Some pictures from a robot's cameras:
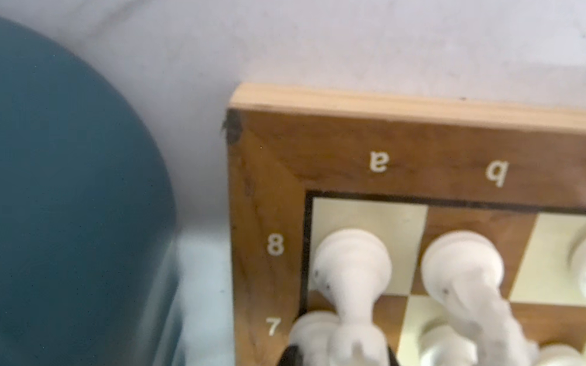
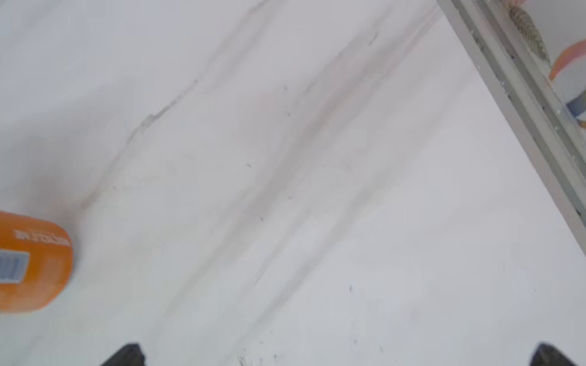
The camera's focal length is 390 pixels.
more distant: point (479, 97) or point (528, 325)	point (479, 97)
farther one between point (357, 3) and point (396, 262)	point (357, 3)
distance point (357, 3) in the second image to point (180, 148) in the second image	0.206m
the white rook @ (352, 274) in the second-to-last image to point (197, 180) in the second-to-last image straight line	0.046m
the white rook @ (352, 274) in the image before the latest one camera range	0.083m
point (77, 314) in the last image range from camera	0.335m
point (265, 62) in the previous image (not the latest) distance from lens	0.088m
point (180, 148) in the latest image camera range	0.355m
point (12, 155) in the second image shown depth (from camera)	0.382m
